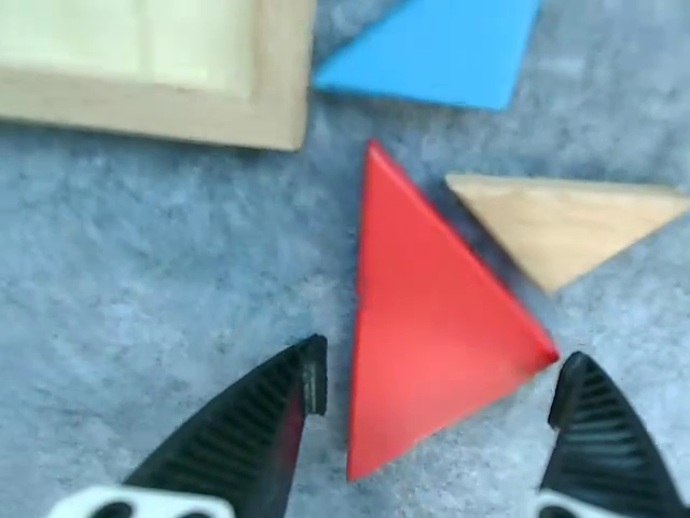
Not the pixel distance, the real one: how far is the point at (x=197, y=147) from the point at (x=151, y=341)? I'd say 5.3 centimeters.
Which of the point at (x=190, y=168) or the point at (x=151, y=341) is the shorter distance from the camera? Pretty sure it's the point at (x=190, y=168).
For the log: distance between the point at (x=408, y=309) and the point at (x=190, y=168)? Roughly 5.3 centimeters.
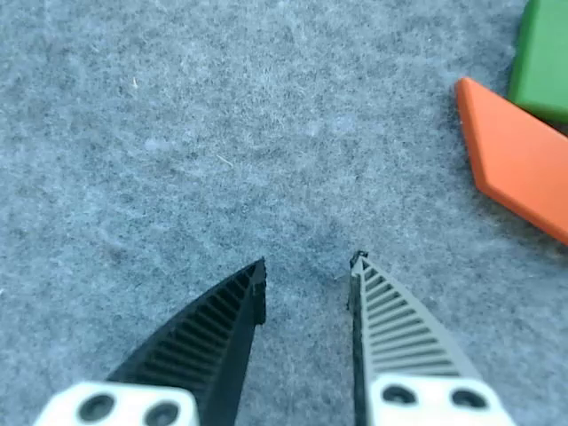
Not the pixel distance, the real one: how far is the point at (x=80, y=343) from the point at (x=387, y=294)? I'd say 10.2 centimeters.
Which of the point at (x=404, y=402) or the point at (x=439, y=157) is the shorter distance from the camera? Pretty sure it's the point at (x=404, y=402).
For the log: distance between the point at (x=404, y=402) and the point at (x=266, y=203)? Roughly 7.5 centimeters.
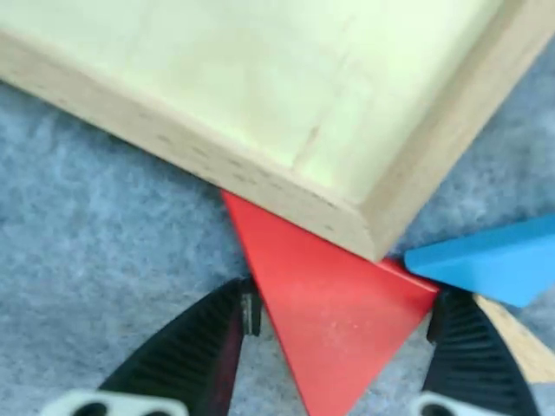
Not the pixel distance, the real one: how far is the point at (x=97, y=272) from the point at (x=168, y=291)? I'd say 2.0 centimeters.
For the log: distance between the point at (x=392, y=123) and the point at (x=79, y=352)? Roughly 11.7 centimeters.
